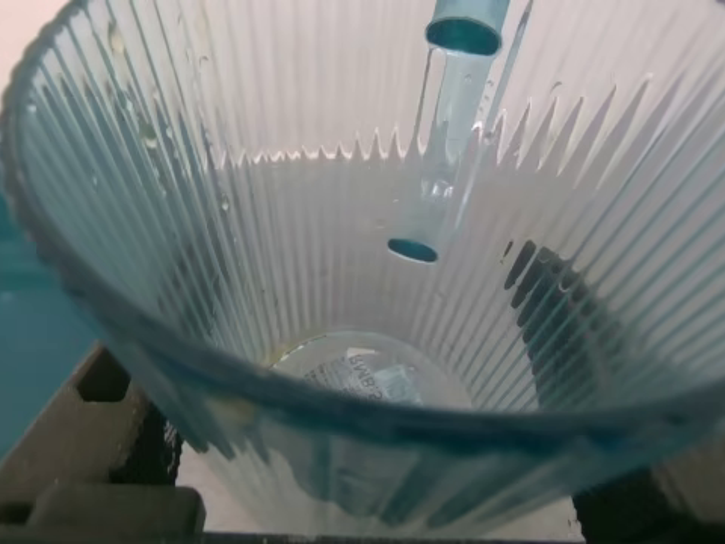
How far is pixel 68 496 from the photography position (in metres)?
0.058

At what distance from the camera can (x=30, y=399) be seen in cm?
25.8

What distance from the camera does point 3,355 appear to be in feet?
0.893

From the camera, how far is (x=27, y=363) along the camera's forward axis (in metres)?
0.271

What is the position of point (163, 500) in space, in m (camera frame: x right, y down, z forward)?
(-0.025, 0.029, 0.060)

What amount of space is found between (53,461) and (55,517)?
0.011 m

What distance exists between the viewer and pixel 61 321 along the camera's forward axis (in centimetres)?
29.0

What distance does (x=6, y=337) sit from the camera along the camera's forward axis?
0.280 meters

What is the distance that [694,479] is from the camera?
2.80 inches

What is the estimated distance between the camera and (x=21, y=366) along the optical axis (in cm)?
26.9

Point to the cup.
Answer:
(417, 302)

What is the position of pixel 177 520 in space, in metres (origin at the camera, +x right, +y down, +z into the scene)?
(-0.023, 0.031, 0.059)
